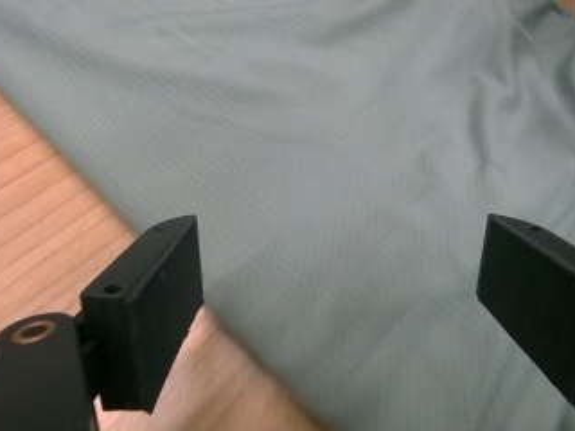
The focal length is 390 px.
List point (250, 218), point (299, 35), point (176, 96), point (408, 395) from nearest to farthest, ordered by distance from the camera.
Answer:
1. point (408, 395)
2. point (250, 218)
3. point (176, 96)
4. point (299, 35)

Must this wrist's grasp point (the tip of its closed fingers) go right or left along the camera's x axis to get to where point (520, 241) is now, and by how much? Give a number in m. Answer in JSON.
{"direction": "right", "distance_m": 0.034}

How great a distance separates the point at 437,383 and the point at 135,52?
0.588 ft

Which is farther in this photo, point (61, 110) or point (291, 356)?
point (61, 110)

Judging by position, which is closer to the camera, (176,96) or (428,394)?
(428,394)

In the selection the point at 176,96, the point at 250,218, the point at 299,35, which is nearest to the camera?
the point at 250,218

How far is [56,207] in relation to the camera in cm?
14.0

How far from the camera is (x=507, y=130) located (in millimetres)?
176

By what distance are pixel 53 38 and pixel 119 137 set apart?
0.064 meters

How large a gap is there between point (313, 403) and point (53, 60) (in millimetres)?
172

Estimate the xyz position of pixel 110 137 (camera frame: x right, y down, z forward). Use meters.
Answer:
(-0.069, -0.031, 0.154)

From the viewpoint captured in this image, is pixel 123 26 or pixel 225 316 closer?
pixel 225 316

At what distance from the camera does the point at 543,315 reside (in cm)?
7.2

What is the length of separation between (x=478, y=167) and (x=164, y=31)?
0.510 ft

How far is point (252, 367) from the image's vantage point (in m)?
0.122

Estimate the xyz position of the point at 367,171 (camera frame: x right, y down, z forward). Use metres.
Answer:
(0.033, -0.018, 0.158)

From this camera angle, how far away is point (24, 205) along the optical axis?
13.9 cm

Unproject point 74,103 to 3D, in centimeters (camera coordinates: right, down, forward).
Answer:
(-8.6, -4.6, 15.9)

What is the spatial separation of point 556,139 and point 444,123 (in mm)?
55

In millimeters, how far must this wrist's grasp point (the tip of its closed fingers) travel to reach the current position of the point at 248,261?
37

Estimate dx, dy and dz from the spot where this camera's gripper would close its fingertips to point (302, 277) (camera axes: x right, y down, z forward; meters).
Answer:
(-0.008, 0.015, 0.024)

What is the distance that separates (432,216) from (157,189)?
106 mm

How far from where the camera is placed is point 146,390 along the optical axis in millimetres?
64

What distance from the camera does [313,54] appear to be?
185mm

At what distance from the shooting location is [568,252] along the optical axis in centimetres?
7.1

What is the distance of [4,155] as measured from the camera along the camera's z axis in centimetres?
14.7

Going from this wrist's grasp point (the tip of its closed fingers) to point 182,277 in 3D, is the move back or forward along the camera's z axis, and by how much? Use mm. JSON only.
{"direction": "back", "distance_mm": 33}
